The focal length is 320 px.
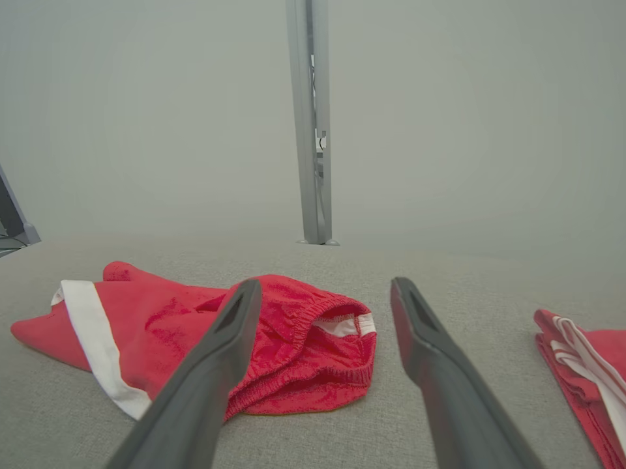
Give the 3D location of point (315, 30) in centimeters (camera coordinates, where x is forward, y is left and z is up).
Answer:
(63.7, -0.6, 40.7)

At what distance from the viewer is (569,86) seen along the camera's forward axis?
1.843ft

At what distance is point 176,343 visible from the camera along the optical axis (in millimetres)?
243

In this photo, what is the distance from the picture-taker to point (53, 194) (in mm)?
1011

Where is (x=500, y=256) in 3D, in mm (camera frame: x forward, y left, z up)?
(735, -435, -51)

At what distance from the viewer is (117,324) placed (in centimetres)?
27.6

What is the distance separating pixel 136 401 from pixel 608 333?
399mm

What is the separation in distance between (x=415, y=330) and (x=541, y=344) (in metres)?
0.282

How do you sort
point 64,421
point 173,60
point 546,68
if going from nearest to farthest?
1. point 64,421
2. point 546,68
3. point 173,60

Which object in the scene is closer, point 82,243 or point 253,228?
point 82,243

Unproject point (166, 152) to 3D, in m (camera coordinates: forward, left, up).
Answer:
(0.840, 0.378, 0.211)

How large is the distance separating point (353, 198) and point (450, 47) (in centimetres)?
35.9

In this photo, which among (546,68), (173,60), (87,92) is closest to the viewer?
(546,68)

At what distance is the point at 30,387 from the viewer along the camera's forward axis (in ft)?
0.903

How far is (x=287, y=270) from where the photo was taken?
0.433 metres

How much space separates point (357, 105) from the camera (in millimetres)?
680

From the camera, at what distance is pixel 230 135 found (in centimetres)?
77.3

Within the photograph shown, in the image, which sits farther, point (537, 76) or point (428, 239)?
point (428, 239)

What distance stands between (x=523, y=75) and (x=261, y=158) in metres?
0.562

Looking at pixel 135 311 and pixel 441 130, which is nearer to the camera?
pixel 135 311

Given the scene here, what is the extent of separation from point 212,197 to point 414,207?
516 millimetres

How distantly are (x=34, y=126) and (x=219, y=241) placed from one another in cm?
80.2

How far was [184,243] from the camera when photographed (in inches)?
21.27
